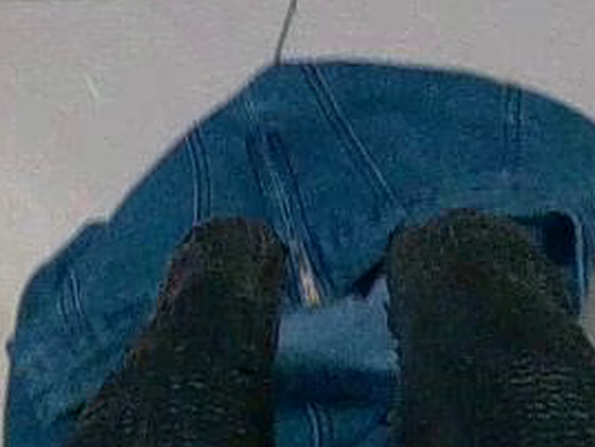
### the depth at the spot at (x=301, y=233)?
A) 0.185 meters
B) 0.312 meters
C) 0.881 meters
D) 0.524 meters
D

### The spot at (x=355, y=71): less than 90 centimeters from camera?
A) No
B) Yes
B

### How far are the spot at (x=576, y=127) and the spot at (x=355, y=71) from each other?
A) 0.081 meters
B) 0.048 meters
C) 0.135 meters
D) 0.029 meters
C

